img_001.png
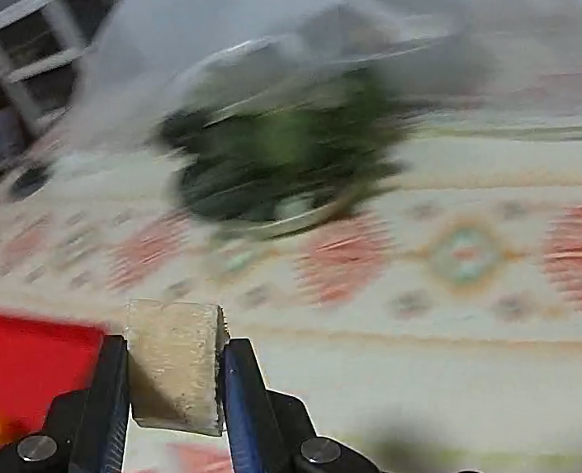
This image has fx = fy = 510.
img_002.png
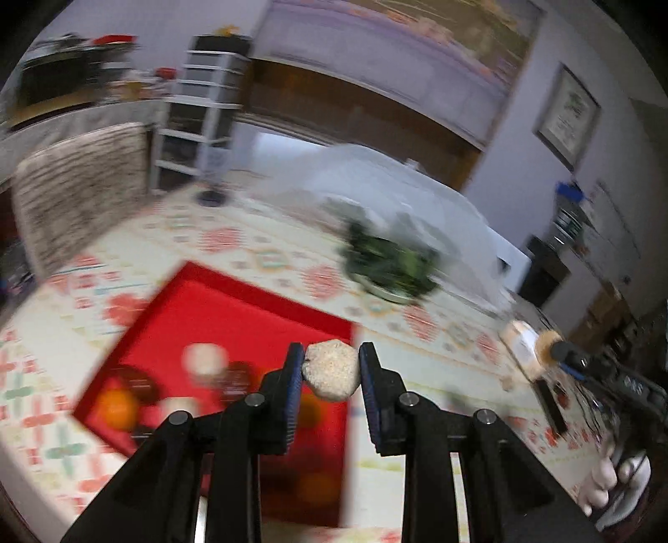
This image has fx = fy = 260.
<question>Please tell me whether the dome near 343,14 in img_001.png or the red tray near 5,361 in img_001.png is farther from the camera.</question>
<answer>The dome.</answer>
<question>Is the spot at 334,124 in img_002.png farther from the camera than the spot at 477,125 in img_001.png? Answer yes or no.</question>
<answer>Yes.</answer>
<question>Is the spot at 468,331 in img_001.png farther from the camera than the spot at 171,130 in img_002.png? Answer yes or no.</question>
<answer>No.</answer>
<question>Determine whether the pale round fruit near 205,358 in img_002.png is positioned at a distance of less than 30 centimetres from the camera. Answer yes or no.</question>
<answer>Yes.</answer>
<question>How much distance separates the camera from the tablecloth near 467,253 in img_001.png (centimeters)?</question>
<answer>34.6 centimetres.</answer>
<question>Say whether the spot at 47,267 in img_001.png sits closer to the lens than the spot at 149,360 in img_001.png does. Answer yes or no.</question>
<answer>No.</answer>
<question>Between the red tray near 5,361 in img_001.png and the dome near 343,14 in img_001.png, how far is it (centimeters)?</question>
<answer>50.1 centimetres.</answer>
